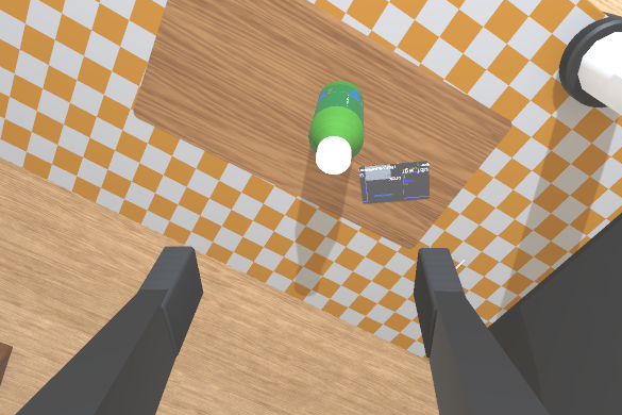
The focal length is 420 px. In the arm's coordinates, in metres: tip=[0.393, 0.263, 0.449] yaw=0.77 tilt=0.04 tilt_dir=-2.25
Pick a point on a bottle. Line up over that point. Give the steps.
Bottle: at (337, 127)
Spot straight below the gripper: (346, 40)
Gap right in the image ≈ -0.003 m
Gap up in the image ≈ -0.052 m
Image right, in the arm's axes = (cos(yaw), sin(yaw)) = (cos(0.77), sin(0.77)) = (0.718, 0.696)
Image up, in the arm's axes = (-sin(yaw), cos(yaw)) = (-0.696, 0.718)
Move = gap right × image right + gap up × image up = -0.003 × (0.718, 0.696) + (-0.052) × (-0.696, 0.718) = (0.034, -0.039) m
New position = tip + move = (0.393, 0.263) + (0.034, -0.039) = (0.427, 0.224) m
Length of the move = √(0.034² + (-0.039)²) = 0.052 m
Lined up before the move (within 0.02 m)? 0.052 ≥ 0.02, so no
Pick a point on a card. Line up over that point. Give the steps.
Card: at (394, 182)
Spot straight below the gripper: (346, 40)
Gap right in the image ≈ 0.064 m
Gap up in the image ≈ -0.171 m
Image right, in the arm's axes = (cos(yaw), sin(yaw)) = (cos(0.77), sin(0.77)) = (0.718, 0.696)
Image up, in the arm's axes = (-sin(yaw), cos(yaw)) = (-0.696, 0.718)
Move = gap right × image right + gap up × image up = 0.064 × (0.718, 0.696) + (-0.171) × (-0.696, 0.718) = (0.165, -0.078) m
New position = tip + move = (0.393, 0.263) + (0.165, -0.078) = (0.558, 0.185) m
Length of the move = √(0.165² + (-0.078)²) = 0.183 m
Lined up before the move (within 0.02 m)? 0.183 ≥ 0.02, so no
